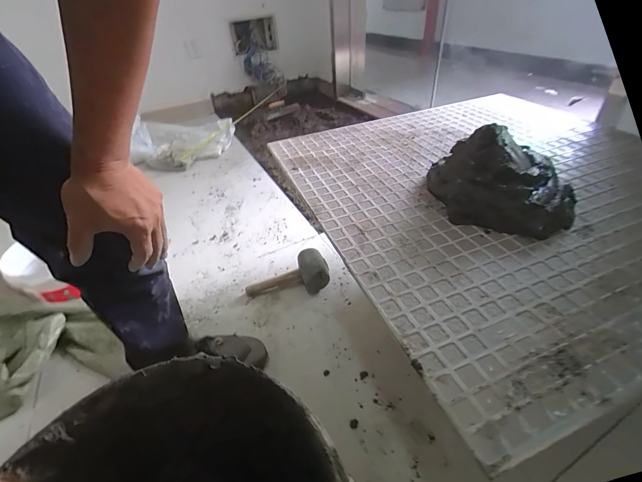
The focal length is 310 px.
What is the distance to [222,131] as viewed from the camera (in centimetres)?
176.7

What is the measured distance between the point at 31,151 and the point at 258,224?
805 millimetres

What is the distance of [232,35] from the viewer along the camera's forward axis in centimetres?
202.9

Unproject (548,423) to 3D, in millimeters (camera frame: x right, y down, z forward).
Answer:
(208, 167, 288)

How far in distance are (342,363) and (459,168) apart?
475mm

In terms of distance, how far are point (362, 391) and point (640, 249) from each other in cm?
52.4

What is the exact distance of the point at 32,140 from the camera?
342mm

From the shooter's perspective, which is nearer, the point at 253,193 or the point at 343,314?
the point at 343,314

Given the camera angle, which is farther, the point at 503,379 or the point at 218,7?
the point at 218,7

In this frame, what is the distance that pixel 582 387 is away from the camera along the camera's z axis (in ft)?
1.025

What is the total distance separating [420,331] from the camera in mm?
374

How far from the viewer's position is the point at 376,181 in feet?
2.122

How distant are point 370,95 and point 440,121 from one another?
1.336m

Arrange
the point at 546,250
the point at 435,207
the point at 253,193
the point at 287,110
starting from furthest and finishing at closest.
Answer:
1. the point at 287,110
2. the point at 253,193
3. the point at 435,207
4. the point at 546,250

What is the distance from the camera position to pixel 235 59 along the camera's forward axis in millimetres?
2074

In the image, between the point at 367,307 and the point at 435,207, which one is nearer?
the point at 435,207

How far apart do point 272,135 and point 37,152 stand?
1.535 meters

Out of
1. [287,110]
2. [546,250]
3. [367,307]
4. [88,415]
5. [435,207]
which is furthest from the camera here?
[287,110]

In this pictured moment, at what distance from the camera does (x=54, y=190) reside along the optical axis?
35.5 cm

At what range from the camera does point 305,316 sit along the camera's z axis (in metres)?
0.803

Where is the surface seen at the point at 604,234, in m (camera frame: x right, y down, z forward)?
(0.420, -0.009, 0.466)

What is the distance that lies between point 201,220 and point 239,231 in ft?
0.647

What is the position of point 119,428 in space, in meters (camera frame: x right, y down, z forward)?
(-0.211, 0.197, 0.330)
